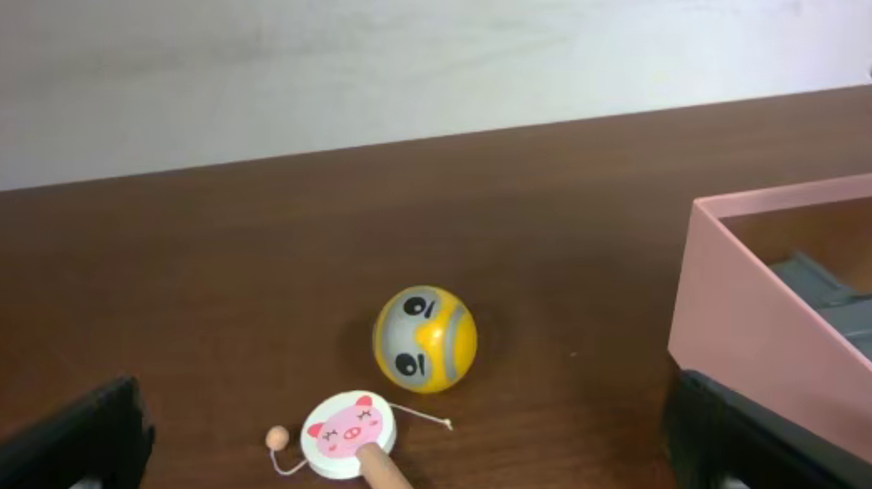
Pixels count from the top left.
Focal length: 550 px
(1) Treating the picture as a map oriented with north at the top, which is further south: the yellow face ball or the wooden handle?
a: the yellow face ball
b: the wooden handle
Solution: b
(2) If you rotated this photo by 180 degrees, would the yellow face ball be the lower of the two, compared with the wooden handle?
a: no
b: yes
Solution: b
